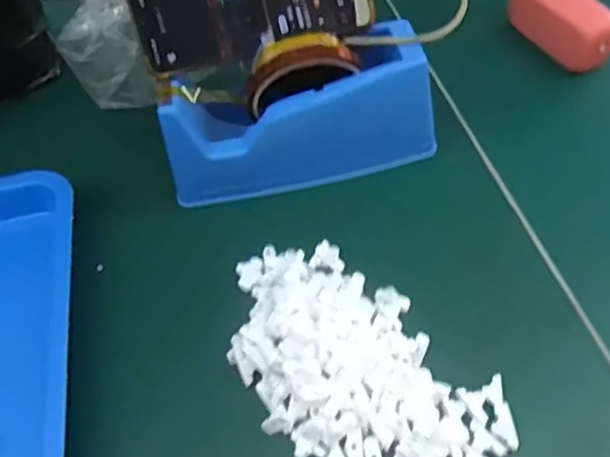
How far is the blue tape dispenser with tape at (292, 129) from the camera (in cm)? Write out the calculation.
Endpoints: (167, 159), (431, 93)
Real span ≈ 20.4 cm
Span in the image = √((431 − 167)² + (159 − 93)²) = 272 px
Focal length ≈ 610 px
Depth = focal length × real span / span in the image = 610 × 20.4 / 272 = 45.8 cm
